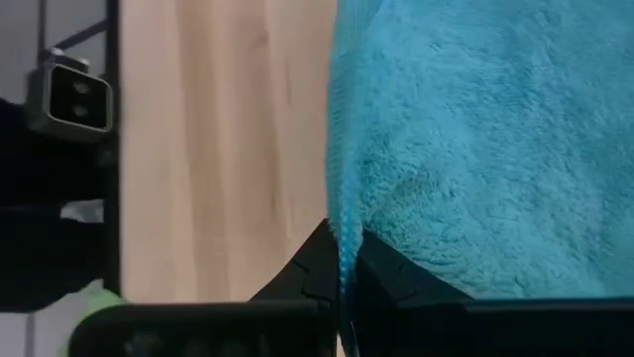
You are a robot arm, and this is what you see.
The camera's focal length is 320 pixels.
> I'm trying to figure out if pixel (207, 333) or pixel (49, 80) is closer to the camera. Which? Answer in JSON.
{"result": "pixel (207, 333)"}
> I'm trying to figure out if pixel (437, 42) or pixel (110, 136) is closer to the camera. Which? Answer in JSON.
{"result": "pixel (437, 42)"}
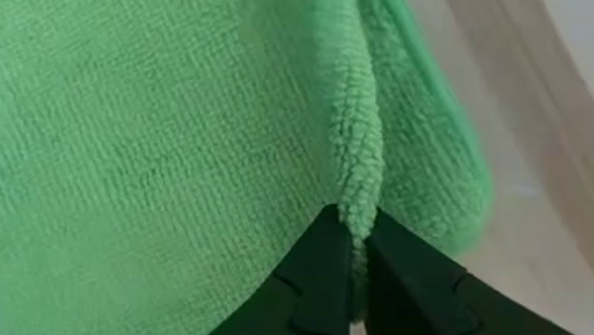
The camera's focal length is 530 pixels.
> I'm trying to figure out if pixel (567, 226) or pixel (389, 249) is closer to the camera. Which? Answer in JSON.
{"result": "pixel (389, 249)"}
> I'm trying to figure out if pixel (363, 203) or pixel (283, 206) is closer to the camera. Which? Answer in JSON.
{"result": "pixel (363, 203)"}
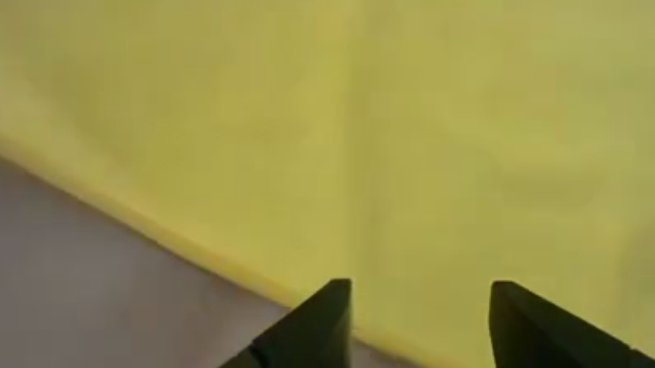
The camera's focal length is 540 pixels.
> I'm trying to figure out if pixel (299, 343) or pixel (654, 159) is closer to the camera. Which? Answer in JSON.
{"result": "pixel (299, 343)"}
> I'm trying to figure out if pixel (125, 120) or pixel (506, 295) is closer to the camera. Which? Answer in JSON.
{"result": "pixel (506, 295)"}
